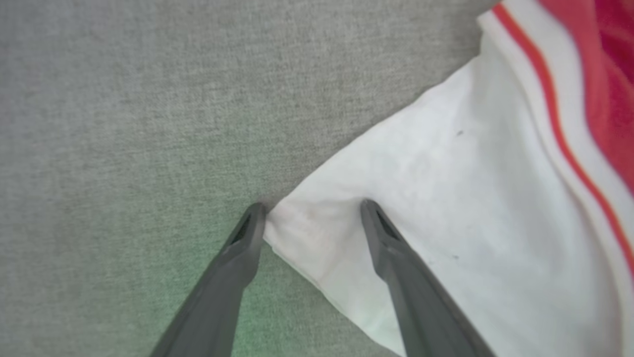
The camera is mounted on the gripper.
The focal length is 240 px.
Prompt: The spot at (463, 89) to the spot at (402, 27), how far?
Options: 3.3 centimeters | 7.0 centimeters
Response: 3.3 centimeters

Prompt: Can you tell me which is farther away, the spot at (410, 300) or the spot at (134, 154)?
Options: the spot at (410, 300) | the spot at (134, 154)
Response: the spot at (134, 154)

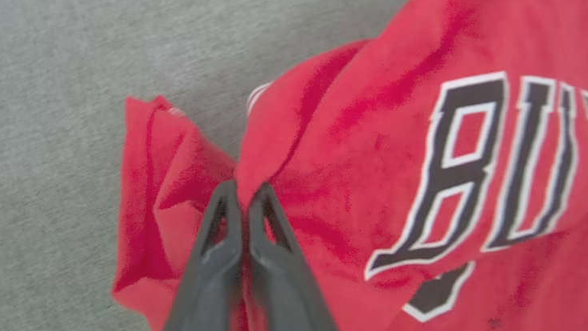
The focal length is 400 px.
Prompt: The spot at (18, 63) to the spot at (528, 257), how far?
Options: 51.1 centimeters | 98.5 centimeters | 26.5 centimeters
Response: 26.5 centimeters

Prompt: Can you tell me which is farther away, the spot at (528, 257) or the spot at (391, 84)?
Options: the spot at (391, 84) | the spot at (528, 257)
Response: the spot at (528, 257)

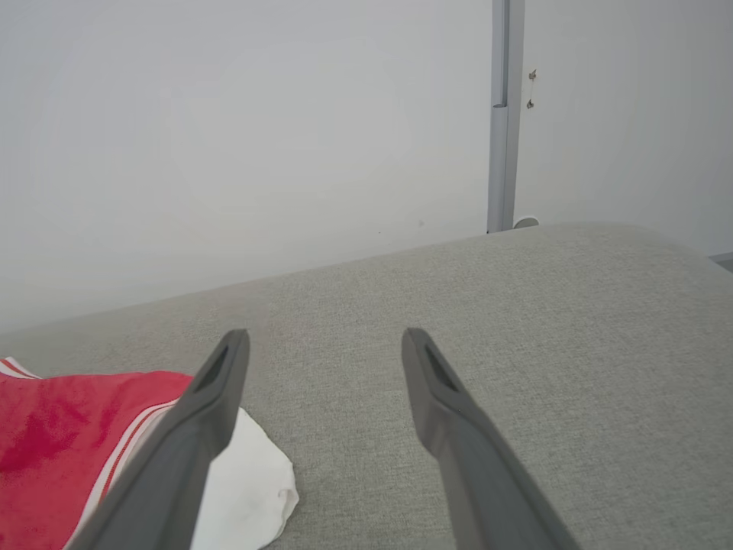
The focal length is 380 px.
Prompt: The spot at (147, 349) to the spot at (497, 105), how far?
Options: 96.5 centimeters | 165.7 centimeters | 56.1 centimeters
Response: 56.1 centimeters

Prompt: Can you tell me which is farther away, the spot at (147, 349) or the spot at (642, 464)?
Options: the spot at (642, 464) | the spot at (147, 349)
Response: the spot at (147, 349)

